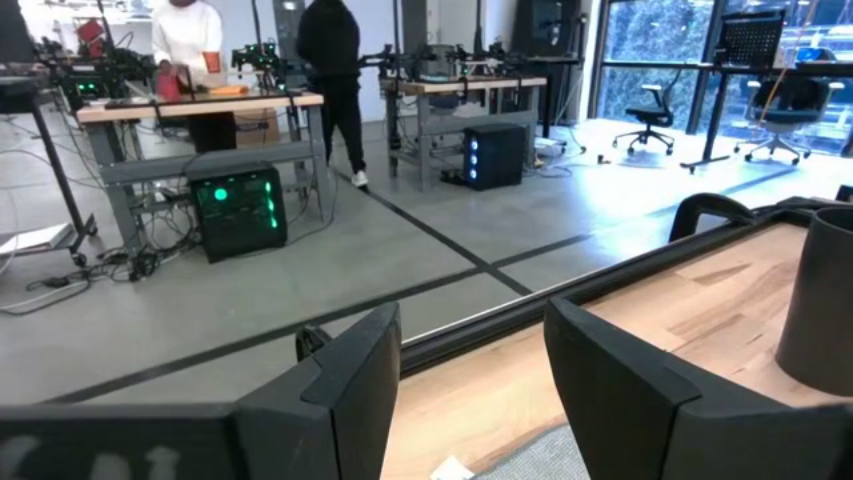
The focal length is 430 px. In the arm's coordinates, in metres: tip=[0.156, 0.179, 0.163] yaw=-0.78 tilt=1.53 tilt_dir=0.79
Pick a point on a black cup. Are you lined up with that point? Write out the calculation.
Black cup: pixel (816, 344)
Where the gripper would land if it went straight down: below the image
Gap right in the image ≈ 0.292 m
Gap up in the image ≈ 0.187 m
Image right, in the arm's axes = (cos(yaw), sin(yaw)) = (cos(-0.78), sin(-0.78)) = (0.711, -0.703)
Image up, in the arm's axes = (-sin(yaw), cos(yaw)) = (0.703, 0.711)
Move = gap right × image right + gap up × image up = 0.292 × (0.711, -0.703) + 0.187 × (0.703, 0.711) = (0.339, -0.072) m
New position = tip + move = (0.156, 0.179) + (0.339, -0.072) = (0.495, 0.107) m
Length of the move = √(0.339² + (-0.072)²) = 0.347 m
Lined up (within 0.02 m)? 0.347 ≥ 0.02, so no
